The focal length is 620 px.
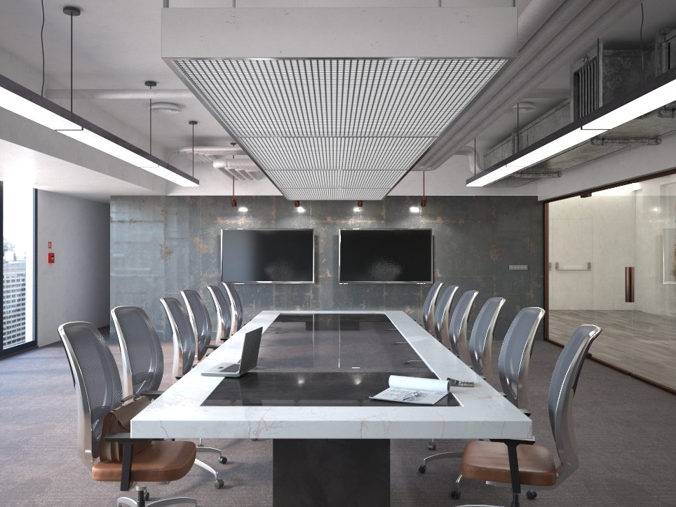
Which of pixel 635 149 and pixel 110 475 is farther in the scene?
pixel 635 149

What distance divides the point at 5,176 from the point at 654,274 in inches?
321

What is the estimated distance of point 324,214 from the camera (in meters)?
10.9

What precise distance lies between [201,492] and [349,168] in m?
3.01

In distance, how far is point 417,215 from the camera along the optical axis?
1091cm

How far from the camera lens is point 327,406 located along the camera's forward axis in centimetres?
323

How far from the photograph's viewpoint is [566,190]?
9599 millimetres

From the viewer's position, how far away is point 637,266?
7609 millimetres

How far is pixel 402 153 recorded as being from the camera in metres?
4.87

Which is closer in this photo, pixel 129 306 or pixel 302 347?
pixel 129 306

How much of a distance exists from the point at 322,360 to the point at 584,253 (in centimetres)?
601

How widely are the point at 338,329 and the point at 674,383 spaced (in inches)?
146

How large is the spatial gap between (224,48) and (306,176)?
3917 mm

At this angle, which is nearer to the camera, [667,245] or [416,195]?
[667,245]

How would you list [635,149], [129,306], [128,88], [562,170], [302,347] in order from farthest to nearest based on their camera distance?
[562,170] > [635,149] > [128,88] > [302,347] > [129,306]

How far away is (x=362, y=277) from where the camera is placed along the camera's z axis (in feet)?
35.4

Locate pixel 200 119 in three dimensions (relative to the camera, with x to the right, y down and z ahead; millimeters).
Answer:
(-1867, -1823, 8434)

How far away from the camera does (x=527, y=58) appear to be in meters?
4.03

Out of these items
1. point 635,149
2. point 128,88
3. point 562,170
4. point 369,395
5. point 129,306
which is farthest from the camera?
point 562,170

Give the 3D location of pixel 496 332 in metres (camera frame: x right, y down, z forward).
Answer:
(2.77, 1.39, 10.92)

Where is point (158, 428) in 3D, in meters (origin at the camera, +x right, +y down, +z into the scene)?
(-0.85, 0.83, 2.94)

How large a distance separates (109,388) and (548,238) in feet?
29.1

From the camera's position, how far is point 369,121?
3.66 metres
